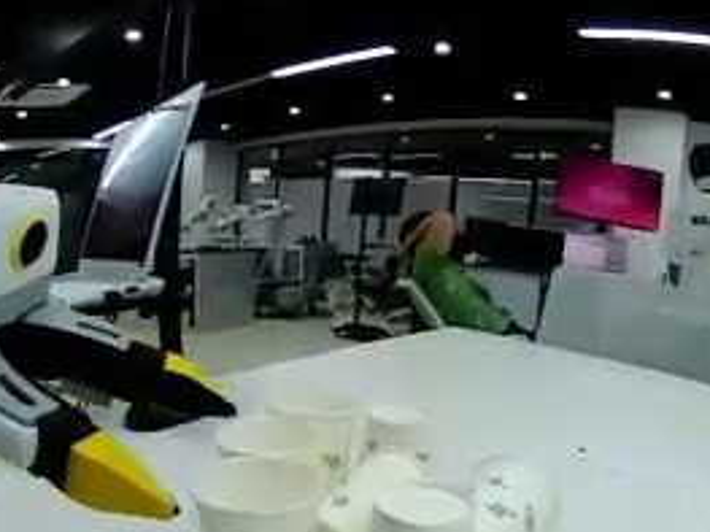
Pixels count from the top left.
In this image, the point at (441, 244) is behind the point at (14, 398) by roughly 2.1 m.
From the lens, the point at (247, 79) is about 5.2 m away.
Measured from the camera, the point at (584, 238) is 3.0 m away.
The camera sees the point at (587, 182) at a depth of 2.9 m.
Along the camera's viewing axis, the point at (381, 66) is 5.3 m out.
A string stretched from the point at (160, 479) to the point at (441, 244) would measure 1.9 m.
